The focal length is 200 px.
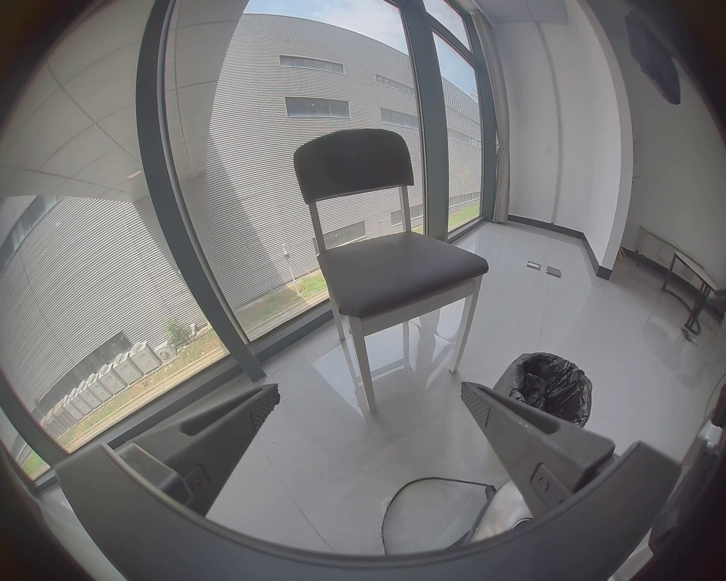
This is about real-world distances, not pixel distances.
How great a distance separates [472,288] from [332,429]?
23.24 inches

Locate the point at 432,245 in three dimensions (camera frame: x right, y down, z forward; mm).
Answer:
(198, -132, 534)

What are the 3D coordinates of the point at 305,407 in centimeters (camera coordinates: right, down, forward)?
(-20.2, 40.7, 61.3)

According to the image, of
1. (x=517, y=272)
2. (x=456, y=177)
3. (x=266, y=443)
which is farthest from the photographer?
(x=456, y=177)

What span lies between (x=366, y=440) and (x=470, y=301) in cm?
51.0

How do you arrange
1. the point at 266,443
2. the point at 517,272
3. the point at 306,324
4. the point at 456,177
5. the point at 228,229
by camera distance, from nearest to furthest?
1. the point at 266,443
2. the point at 228,229
3. the point at 306,324
4. the point at 517,272
5. the point at 456,177

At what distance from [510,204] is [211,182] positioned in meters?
3.175

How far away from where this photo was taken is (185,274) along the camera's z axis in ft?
1.451

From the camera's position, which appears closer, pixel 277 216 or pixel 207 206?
pixel 207 206

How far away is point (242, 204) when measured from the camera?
620mm

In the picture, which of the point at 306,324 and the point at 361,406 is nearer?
the point at 361,406

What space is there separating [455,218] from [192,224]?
6.799 feet

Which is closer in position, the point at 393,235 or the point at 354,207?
the point at 393,235

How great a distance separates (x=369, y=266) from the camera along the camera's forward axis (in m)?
0.463

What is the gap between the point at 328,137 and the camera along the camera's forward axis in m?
0.490

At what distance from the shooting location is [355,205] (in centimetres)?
97.3

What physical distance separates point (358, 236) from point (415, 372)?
74.4 cm

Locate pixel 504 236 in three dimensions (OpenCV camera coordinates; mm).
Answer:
(1517, -585, 1761)

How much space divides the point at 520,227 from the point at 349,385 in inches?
107.09

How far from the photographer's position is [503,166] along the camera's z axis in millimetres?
1828

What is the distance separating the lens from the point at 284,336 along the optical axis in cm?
84.2

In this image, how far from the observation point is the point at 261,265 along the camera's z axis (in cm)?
75.4

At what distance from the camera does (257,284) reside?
30.20 inches
